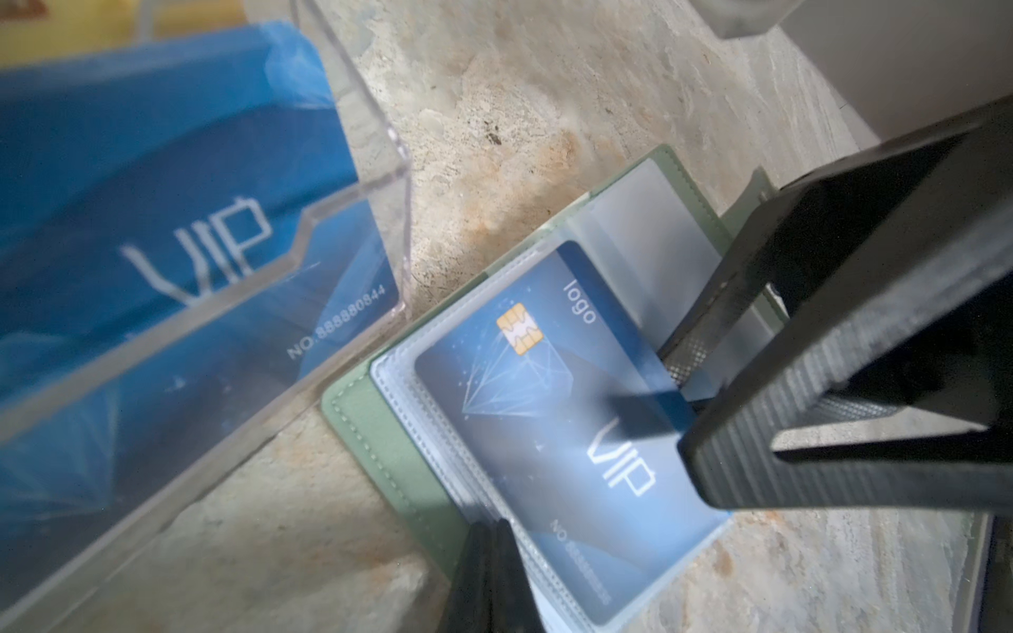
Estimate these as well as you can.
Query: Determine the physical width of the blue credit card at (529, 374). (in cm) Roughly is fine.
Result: 5 cm
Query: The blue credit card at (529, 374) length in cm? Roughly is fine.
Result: 8 cm
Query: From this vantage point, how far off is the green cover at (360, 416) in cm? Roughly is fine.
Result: 9 cm
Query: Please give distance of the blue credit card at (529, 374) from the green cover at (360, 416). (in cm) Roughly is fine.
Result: 4 cm
